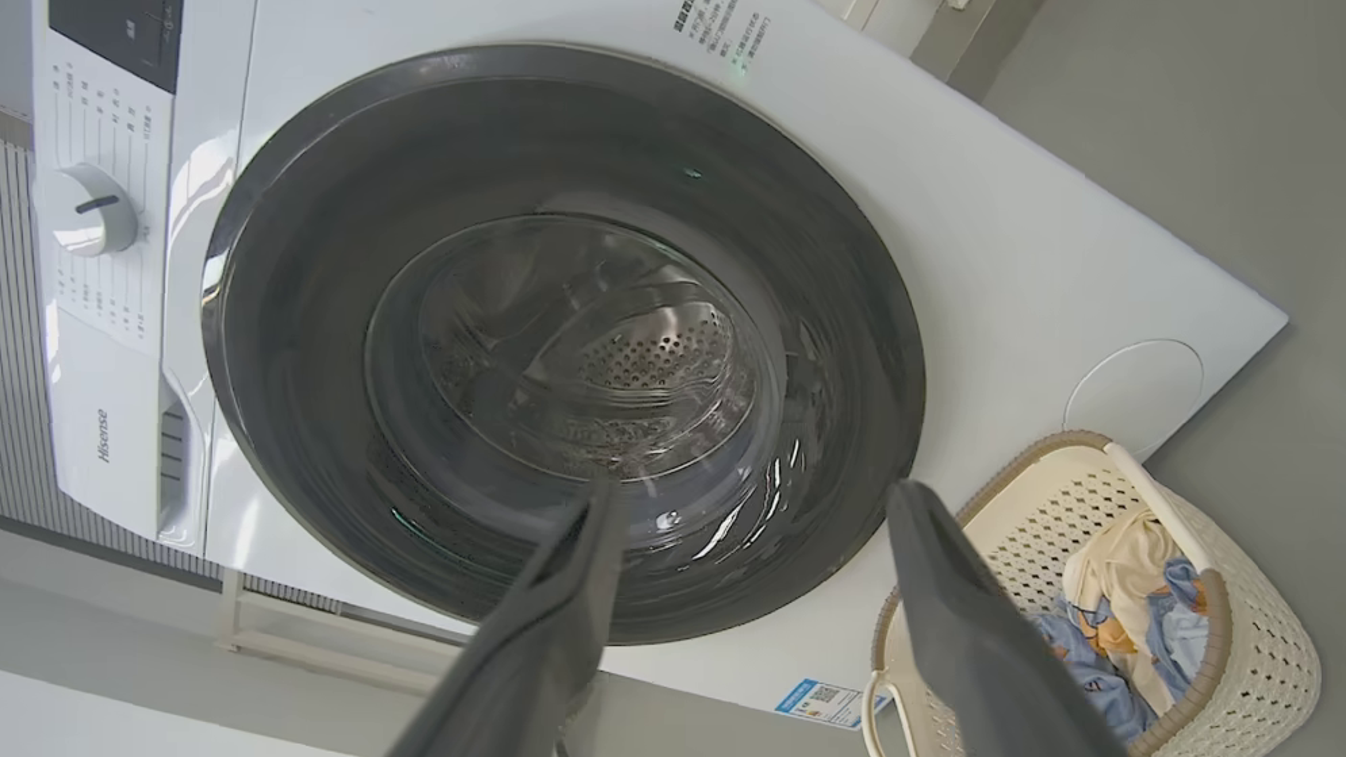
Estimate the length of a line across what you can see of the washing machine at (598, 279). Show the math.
Actual size ≈ 76.8 cm
Endpoints: (36, 138), (1178, 425)
Size in the image = sqrt((1178 - 36)^2 + (425 - 138)^2) = 1178 px
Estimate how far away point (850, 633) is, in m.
0.62
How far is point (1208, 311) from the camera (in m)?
0.45
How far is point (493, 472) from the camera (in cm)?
53.7
